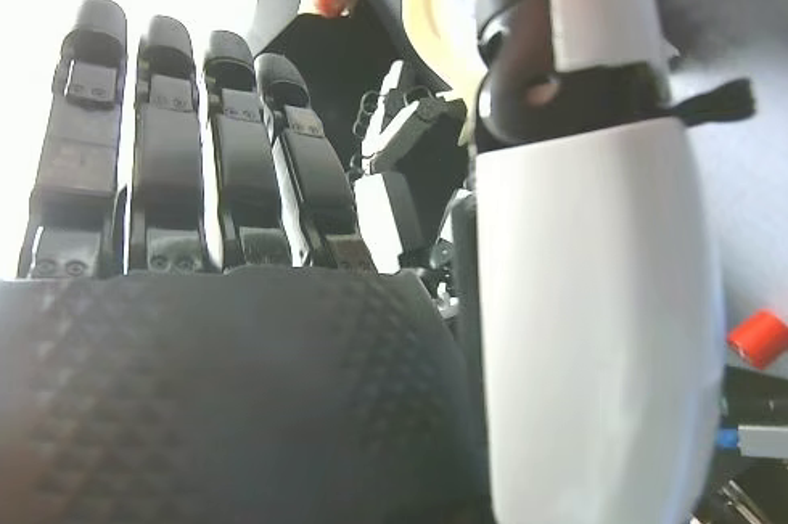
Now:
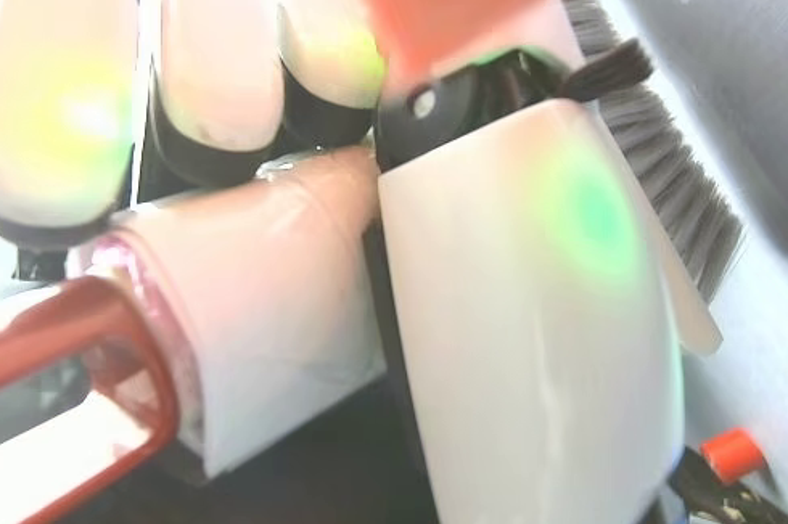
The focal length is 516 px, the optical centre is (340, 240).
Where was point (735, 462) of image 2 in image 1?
[764, 345]
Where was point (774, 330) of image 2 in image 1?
[739, 165]
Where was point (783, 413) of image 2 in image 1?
[786, 261]
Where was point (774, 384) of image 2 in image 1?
[765, 231]
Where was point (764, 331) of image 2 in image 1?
[734, 173]
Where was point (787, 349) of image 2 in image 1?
[757, 181]
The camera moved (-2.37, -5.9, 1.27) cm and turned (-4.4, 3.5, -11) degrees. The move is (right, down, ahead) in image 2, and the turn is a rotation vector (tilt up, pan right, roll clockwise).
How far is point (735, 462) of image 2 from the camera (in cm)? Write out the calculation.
In image 1: (764, 345)
Lens distortion: too large to triangulate
Estimated depth ≈ 33.5 cm
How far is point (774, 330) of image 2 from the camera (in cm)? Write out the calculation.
In image 1: (739, 165)
Lens distortion: too large to triangulate
Estimated depth ≈ 22.5 cm
